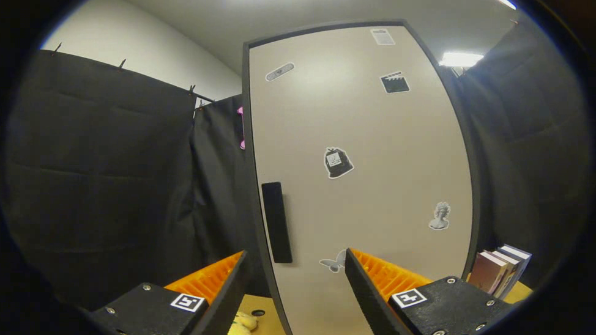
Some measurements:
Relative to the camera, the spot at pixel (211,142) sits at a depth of 125 centimetres.
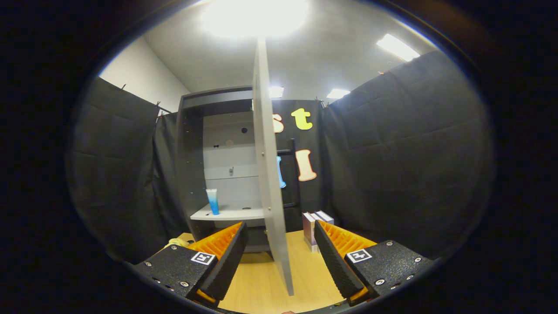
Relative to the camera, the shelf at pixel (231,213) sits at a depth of 55 centimetres.
